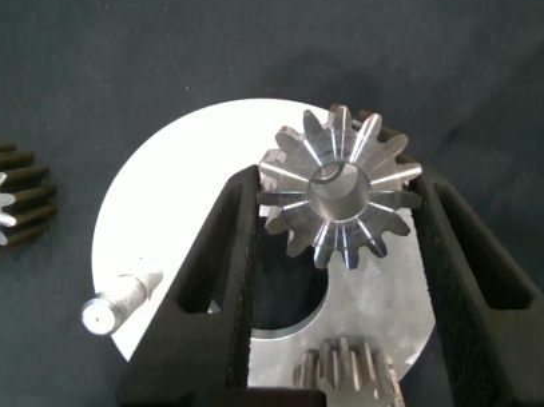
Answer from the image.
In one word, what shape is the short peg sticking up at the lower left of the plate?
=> Cylindrical
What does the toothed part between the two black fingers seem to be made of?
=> It seems to be made of shiny metal.
I'd like the distance from the camera to the spot at pixel (404, 206). Report lengths in inches.
=> About 4.2 inches.
So how far away from us is the spot seen at (338, 199) in this picture? Report lengths in inches.
=> Roughly 4.2 inches from the viewpoint.
The spot at pixel (205, 328) further away than the spot at pixel (334, 271)? (Y/N)
=> N
distance the spot seen at (338, 199) and the spot at pixel (205, 328)
Report lengths in inches.
=> Somewhere around 1.9 inches.
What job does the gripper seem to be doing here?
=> Handling gears for assembly
